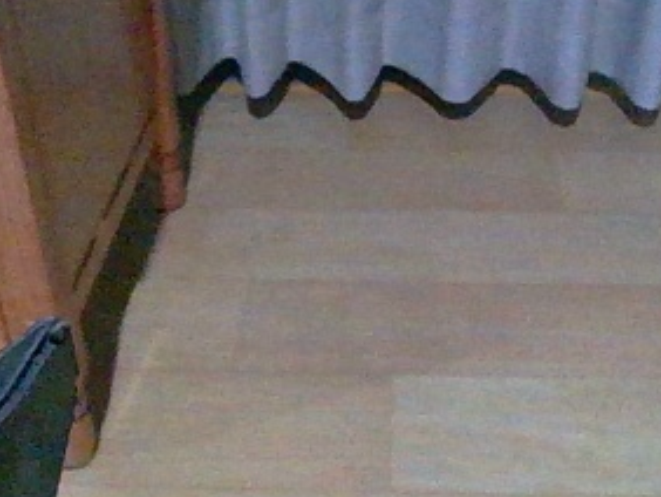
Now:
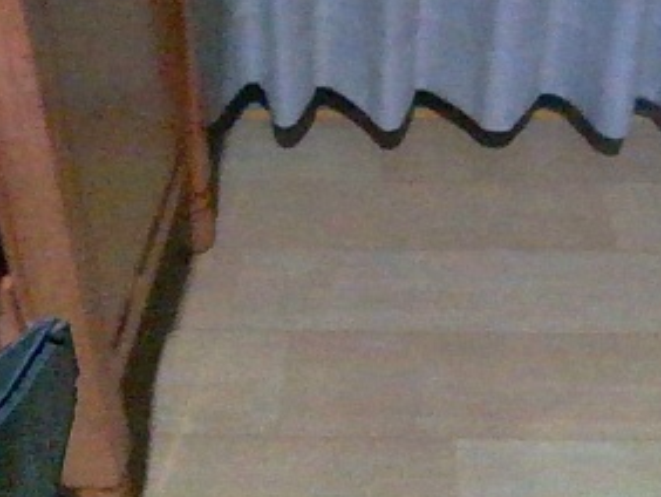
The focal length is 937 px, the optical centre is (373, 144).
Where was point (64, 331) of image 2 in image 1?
on the gripper
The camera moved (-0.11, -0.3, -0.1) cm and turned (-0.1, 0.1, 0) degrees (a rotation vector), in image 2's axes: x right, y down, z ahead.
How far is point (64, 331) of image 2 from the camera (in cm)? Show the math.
Match in image 1: it moves with the camera, so can't triangulate
Depth ≈ 9.9 cm
